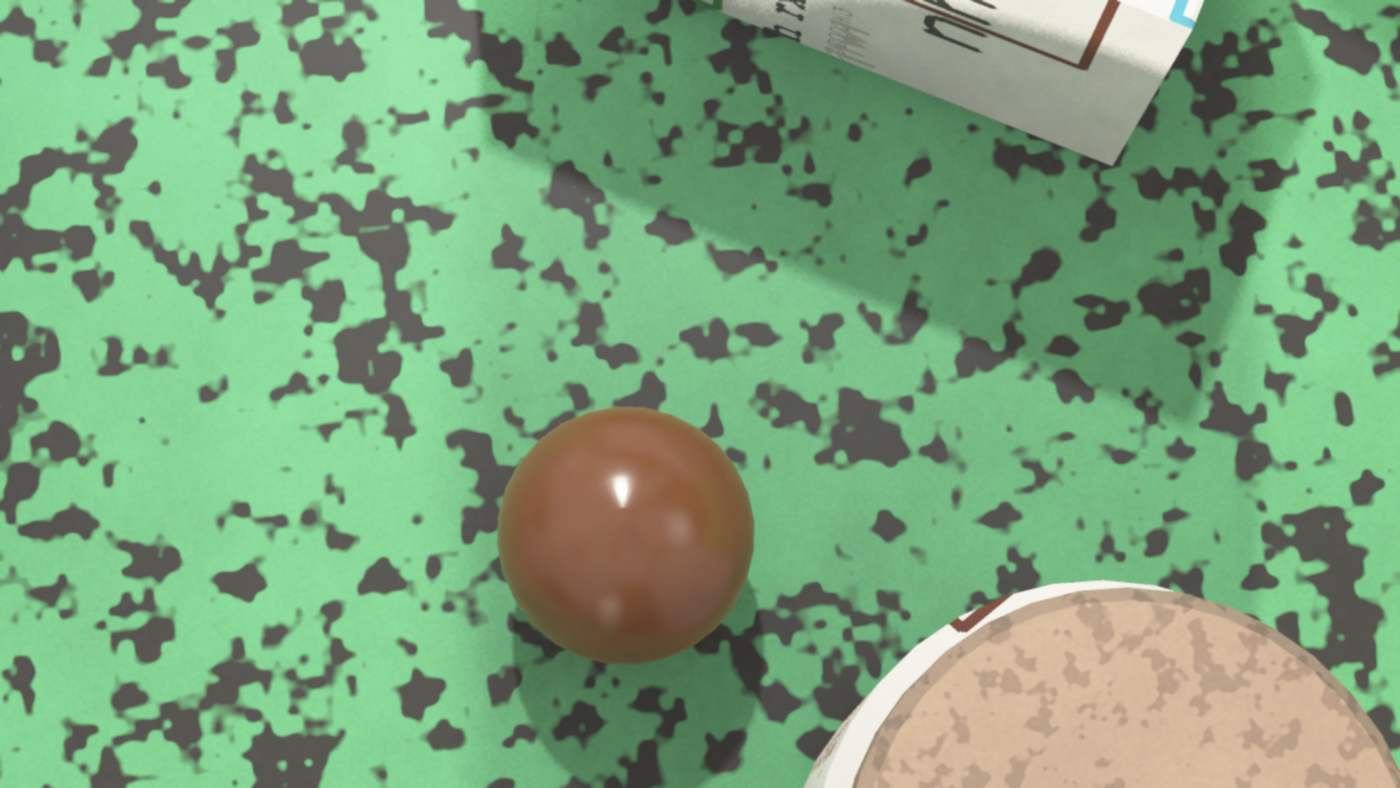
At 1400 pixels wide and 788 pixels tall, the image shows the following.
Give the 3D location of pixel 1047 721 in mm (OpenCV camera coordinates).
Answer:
(44, 42, 303)

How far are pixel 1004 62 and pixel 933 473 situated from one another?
73 mm

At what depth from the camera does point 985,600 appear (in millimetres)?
413

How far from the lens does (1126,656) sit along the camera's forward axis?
0.304m

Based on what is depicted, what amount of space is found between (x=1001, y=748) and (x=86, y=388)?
0.638ft

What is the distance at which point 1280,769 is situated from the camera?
302 mm

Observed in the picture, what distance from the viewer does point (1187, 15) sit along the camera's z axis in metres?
0.362

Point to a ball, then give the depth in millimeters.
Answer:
(626, 535), 372 millimeters

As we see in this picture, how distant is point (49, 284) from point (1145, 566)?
20.1cm

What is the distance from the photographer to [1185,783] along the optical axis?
11.85 inches

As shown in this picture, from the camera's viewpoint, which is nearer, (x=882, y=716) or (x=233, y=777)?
(x=882, y=716)

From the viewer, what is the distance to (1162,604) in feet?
1.004

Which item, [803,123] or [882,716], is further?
[803,123]

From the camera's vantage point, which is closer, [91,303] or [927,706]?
[927,706]

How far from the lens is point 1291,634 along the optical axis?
0.413 m

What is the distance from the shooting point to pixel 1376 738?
0.995 ft

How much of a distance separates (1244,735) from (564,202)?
0.175 meters

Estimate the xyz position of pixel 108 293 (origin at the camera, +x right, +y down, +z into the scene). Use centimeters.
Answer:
(-10.6, -1.8, 42.4)
